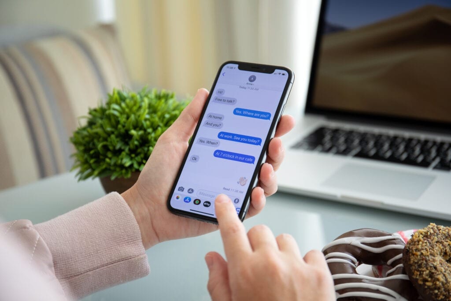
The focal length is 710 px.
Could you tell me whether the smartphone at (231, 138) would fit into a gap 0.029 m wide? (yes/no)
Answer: No.
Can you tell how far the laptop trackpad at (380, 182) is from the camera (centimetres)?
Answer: 73.9 cm.
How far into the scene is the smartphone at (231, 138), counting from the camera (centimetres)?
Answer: 64.4 cm.
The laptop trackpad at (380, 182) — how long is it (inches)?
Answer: 4.2 in.
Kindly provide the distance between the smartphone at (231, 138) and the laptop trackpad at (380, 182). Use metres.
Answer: 0.188 m.
